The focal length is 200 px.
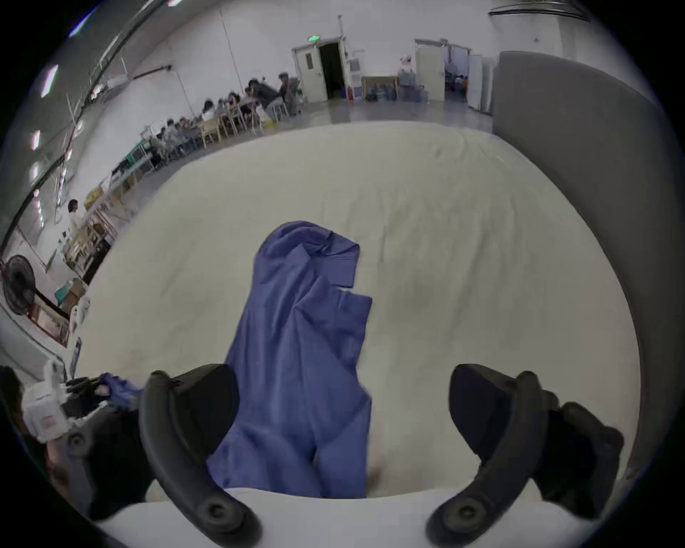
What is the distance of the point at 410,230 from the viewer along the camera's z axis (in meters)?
0.33

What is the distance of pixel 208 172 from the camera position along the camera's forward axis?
2.389 feet

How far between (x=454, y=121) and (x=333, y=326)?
173.62 inches

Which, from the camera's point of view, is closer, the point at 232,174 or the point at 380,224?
the point at 380,224

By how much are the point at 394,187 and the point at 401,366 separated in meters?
0.36

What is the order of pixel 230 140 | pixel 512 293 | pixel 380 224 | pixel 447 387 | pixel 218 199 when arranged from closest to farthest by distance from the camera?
pixel 447 387, pixel 512 293, pixel 380 224, pixel 218 199, pixel 230 140

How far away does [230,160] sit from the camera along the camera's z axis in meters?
0.75

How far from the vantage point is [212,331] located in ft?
0.85

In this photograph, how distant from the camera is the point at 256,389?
0.20 m

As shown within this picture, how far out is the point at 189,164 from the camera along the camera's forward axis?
3.233ft

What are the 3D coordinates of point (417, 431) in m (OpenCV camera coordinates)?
(0.080, 0.165, 0.163)

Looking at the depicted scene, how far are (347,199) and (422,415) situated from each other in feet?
1.28

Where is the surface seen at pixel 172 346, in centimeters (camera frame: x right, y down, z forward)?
(-28.5, 12.2, 24.8)

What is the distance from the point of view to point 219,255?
35.6 centimetres

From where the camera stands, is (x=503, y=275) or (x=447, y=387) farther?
(x=503, y=275)

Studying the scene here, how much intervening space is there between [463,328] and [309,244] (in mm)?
251

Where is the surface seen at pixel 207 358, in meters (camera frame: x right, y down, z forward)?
(-0.195, 0.121, 0.235)

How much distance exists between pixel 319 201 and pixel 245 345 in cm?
31.0

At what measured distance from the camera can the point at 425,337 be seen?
22.3 centimetres

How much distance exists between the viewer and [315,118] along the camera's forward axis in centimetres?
333.8

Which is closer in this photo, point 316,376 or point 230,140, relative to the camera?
point 316,376

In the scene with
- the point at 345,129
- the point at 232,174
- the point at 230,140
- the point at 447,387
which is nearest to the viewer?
the point at 447,387

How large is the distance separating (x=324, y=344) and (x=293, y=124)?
4391 millimetres
